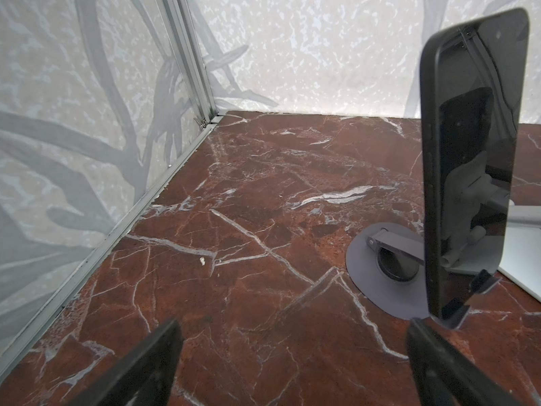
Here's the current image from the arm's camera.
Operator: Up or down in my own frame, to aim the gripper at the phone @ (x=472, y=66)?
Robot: To aim directly at the phone @ (x=472, y=66), the end effector must shift, in its own frame, up.
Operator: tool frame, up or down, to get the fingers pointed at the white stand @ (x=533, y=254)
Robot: For pointing at the white stand @ (x=533, y=254), the required vertical shift in the gripper's own frame is down.
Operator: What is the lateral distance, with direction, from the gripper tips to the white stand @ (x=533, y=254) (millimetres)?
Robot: Around 194 millimetres to the right.
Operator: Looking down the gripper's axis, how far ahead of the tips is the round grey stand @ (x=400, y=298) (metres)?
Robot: About 0.067 metres along the axis.
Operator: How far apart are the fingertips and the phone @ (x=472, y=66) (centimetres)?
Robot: Looks like 12.9 centimetres.
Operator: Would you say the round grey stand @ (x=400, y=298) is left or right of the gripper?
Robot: The answer is right.
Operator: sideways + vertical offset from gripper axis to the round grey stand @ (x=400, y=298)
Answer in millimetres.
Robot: Go 86 millimetres to the right and 57 millimetres down.
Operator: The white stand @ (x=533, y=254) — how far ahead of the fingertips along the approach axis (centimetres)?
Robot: 8.2 centimetres in the pointing direction.
